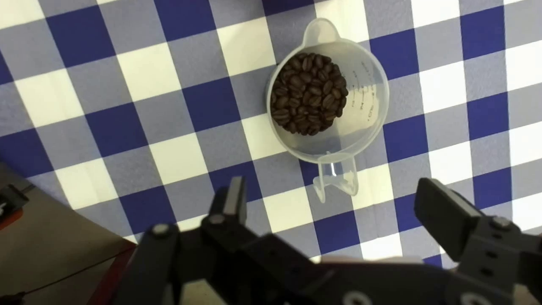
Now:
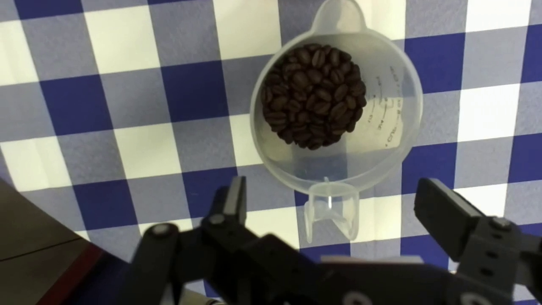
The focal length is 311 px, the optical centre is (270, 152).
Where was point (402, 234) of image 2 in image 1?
[394, 196]
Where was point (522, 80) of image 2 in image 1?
[464, 58]
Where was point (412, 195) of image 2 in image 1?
[396, 162]
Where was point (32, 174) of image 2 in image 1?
[84, 193]
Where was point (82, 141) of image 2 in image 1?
[124, 158]
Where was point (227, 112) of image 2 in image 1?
[239, 116]
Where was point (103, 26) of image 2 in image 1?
[132, 63]
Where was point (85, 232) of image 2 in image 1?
[132, 236]
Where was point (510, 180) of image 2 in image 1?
[471, 138]
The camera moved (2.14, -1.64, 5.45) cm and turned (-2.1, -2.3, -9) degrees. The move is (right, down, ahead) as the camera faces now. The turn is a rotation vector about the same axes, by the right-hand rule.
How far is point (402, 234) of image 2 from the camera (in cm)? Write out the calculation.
In image 1: (394, 196)
Lens distortion: small
Without the rotation = (394, 196) rotated by (2.1, 2.3, 9) degrees = (400, 205)
Shift in y = 205 - 234 = -29 px
Pixels from centre = 205 - 152 = 53 px
Depth = (focal length * move down - pixels from centre * move ahead) / shift = (311 * (-1.64) - 53 * 5.45) / (-29) = (-510.04 - 288.85) / (-29) = -798.89 / (-29) = 27.5 cm
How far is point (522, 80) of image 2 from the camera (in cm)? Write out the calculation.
In image 1: (464, 58)
Lens distortion: small
Without the rotation = (464, 58) rotated by (2.1, 2.3, 9) degrees = (498, 77)
Shift in x = 498 - 522 = -24 px
Pixels from centre = 498 - 270 = 228 px
Depth = (focal length * move right - pixels from centre * move ahead) / shift = (311 * 2.14 - 228 * 5.45) / (-24) = (665.54 - 1242.6) / (-24) = -577.06 / (-24) = 24.0 cm
